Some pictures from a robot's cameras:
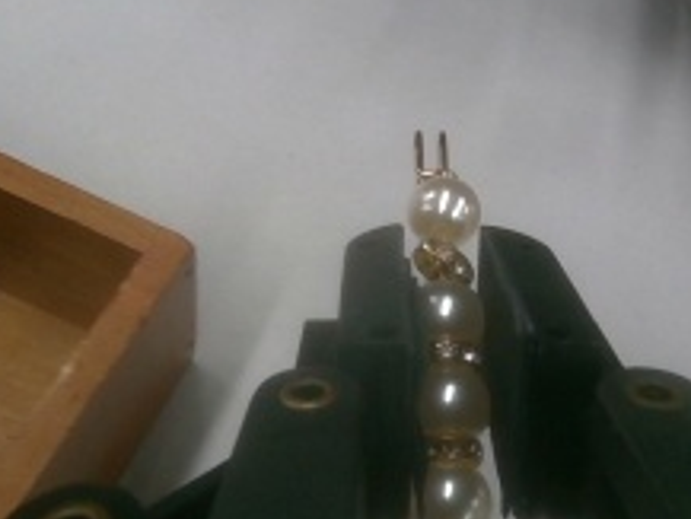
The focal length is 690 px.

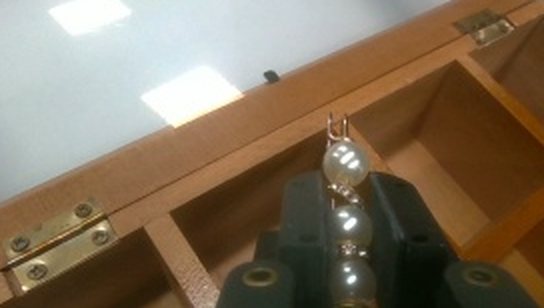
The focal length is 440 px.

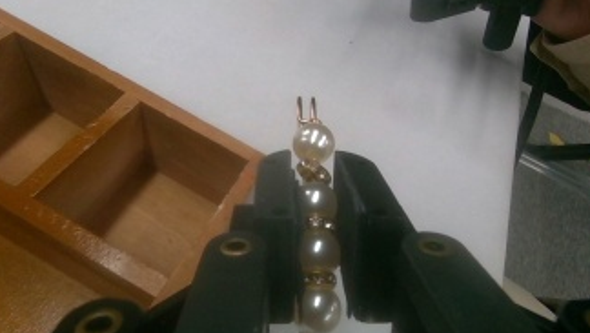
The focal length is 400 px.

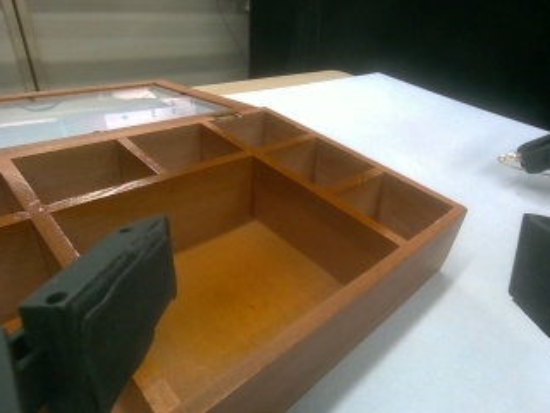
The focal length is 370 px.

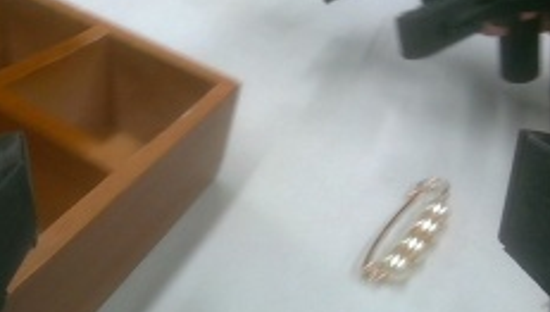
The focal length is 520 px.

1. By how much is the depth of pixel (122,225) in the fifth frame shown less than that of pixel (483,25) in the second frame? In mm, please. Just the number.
23
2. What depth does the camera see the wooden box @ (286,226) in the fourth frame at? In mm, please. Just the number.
250
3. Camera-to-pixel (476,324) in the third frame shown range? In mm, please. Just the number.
53
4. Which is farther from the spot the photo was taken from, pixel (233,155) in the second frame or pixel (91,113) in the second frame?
pixel (91,113) in the second frame
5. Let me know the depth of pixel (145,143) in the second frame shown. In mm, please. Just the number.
134
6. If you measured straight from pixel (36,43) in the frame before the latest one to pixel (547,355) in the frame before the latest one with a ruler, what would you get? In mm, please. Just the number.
1502
